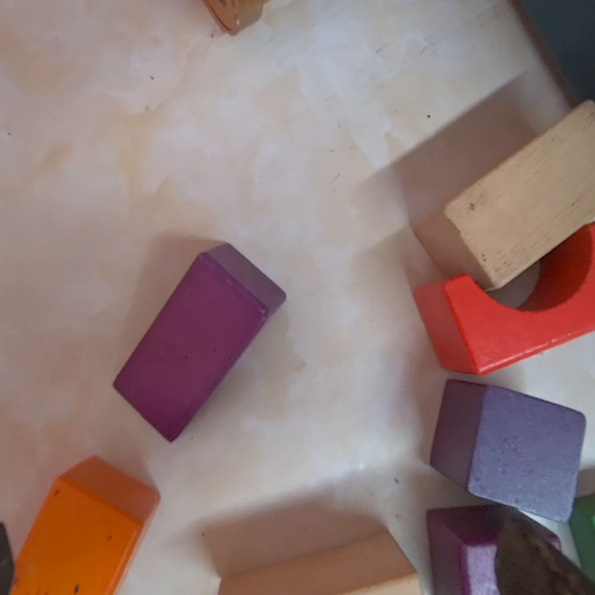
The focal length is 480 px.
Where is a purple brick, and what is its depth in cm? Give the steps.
Location: (225, 298)
Edges: (160, 312), (232, 367)
Size in the image = sqrt((232 - 160)^2 + (367 - 312)^2) = 91 px
True size ≈ 2.9 cm
Distance from the camera = focal length * true size / size in the image = 480 * 2.9 / 91 = 15.3 cm
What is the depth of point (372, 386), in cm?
17.1
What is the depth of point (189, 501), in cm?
16.7
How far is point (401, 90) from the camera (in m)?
0.185
